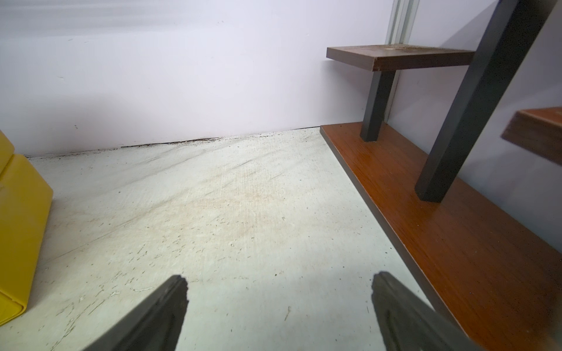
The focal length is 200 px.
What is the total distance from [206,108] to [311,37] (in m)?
0.250

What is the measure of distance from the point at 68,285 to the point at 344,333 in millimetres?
281

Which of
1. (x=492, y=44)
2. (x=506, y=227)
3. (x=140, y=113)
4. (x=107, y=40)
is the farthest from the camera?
(x=140, y=113)

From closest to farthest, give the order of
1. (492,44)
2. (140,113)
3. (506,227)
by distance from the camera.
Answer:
(492,44), (506,227), (140,113)

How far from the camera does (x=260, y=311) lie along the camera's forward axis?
0.184 m

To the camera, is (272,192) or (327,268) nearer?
(327,268)

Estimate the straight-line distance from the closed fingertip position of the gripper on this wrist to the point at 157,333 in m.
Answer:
0.053

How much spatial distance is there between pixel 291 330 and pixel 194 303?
3.72 inches

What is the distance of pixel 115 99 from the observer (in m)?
0.384

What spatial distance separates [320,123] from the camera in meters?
0.481

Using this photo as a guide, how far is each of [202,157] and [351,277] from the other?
326mm

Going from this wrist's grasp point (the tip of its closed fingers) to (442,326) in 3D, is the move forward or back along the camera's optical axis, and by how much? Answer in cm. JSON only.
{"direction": "back", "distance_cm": 3.3}

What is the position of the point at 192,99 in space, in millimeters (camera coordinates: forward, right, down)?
(406, -176, -137)

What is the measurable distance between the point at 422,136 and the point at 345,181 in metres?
0.182

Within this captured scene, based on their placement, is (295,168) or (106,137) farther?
(106,137)

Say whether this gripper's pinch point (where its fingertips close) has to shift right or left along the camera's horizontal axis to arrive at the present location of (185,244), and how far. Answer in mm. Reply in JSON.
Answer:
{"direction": "left", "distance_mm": 113}

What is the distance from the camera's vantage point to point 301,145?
420 mm

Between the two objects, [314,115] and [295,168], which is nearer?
[295,168]

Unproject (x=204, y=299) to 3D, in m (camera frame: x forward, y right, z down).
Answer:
(0.193, -0.072, 0.117)

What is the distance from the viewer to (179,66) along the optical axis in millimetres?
372

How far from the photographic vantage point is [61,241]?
25.1 centimetres

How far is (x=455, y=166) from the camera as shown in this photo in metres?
0.225

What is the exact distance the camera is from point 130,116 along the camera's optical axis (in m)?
0.405

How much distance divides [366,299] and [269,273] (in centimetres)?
9.8

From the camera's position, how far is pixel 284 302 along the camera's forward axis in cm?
18.9

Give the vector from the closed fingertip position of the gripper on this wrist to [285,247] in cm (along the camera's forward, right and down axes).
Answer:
(13.9, 0.9, 3.4)

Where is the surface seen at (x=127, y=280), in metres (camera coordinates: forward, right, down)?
(0.210, -0.160, 0.109)
